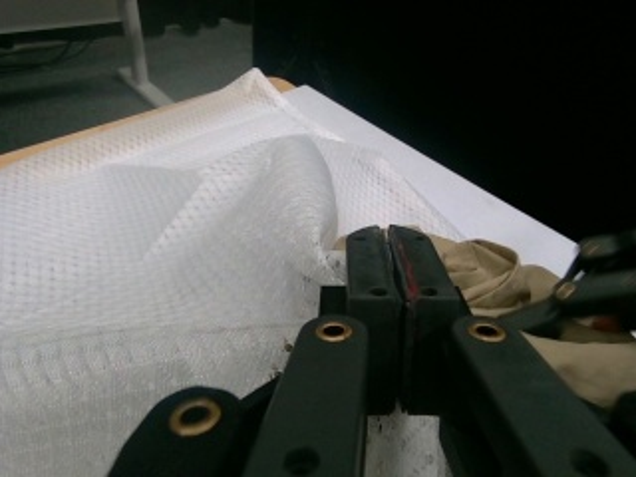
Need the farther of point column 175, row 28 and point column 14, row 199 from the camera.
point column 175, row 28

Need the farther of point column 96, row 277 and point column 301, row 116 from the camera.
point column 301, row 116

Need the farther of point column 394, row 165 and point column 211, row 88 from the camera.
point column 211, row 88

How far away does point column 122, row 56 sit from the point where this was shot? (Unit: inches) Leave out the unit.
71.0

